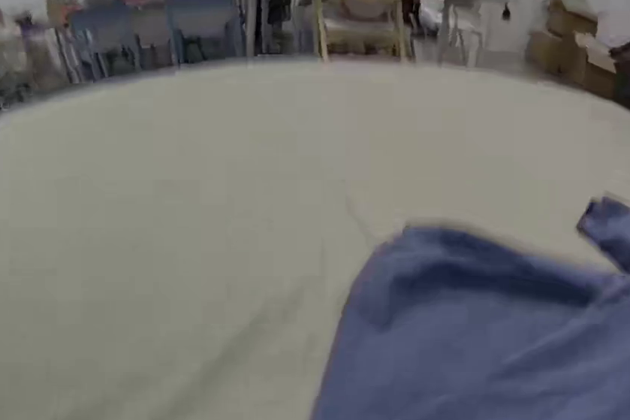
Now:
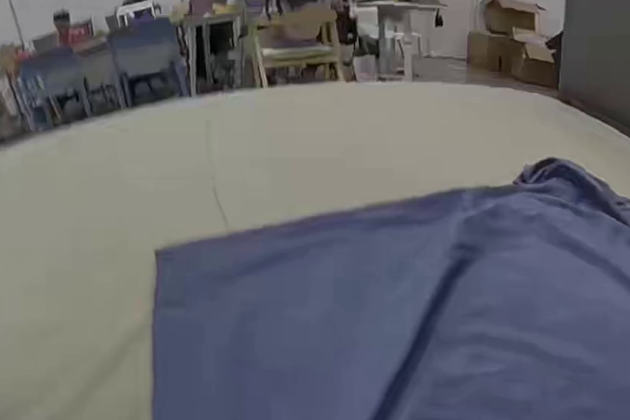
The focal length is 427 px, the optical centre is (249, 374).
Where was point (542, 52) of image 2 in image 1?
[604, 60]
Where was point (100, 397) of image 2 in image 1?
[203, 403]
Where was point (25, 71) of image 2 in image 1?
[74, 25]
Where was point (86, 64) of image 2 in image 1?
[138, 21]
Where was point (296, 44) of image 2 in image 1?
[358, 20]
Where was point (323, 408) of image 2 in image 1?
out of view
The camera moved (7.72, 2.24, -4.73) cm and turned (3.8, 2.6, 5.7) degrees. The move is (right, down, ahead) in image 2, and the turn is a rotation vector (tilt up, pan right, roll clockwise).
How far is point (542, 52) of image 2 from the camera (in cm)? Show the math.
Same point in image 1: (604, 60)
Lens distortion: too large to triangulate
Depth ≈ 313.5 cm
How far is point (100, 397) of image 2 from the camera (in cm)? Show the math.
Same point in image 1: (203, 403)
Lens distortion: too large to triangulate
Depth ≈ 32.1 cm
